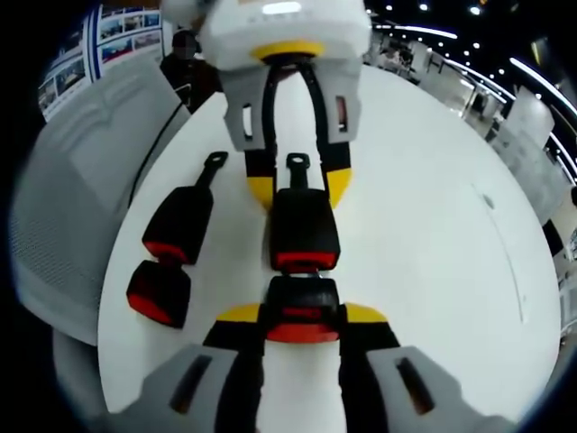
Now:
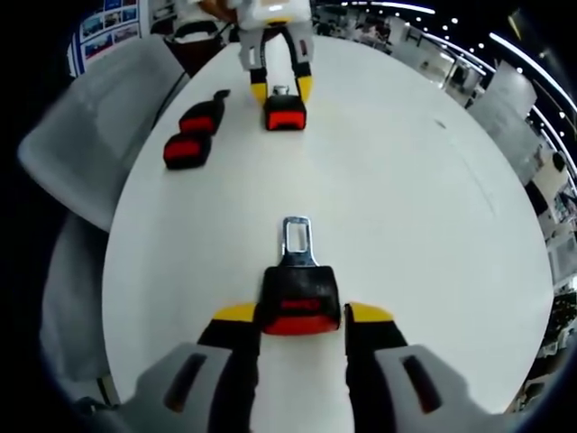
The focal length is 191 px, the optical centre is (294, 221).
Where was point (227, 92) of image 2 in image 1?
[224, 157]
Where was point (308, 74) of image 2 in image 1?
[346, 164]
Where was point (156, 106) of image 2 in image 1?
[139, 160]
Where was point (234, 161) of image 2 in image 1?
hidden
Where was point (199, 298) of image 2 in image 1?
out of view
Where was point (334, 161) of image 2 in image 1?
hidden
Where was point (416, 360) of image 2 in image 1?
on the gripper
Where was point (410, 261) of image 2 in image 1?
out of view
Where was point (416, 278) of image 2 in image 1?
out of view
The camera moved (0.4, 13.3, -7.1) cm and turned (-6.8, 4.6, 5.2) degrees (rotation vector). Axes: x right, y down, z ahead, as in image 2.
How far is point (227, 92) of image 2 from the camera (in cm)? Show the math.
Match in image 1: (224, 157)
Lens distortion: too large to triangulate
Depth by eye ≈ 27.3 cm
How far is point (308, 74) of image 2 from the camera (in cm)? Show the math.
Match in image 1: (346, 164)
Lens distortion: too large to triangulate
Depth by eye ≈ 19.9 cm
